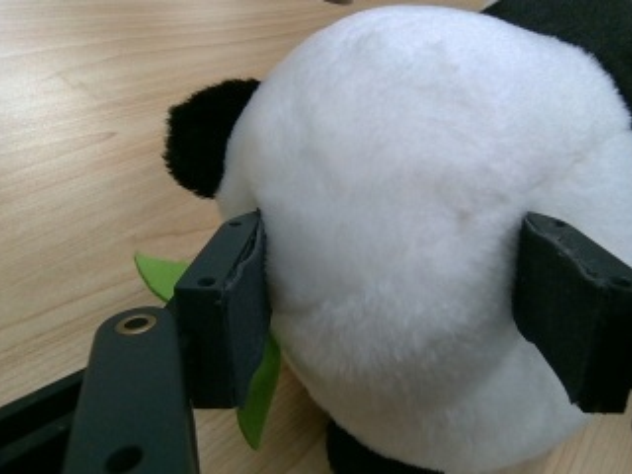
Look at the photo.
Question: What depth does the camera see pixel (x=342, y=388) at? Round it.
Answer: ~11 centimetres.

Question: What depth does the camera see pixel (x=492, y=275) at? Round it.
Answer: ~9 centimetres.

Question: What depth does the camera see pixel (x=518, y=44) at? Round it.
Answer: ~11 centimetres.

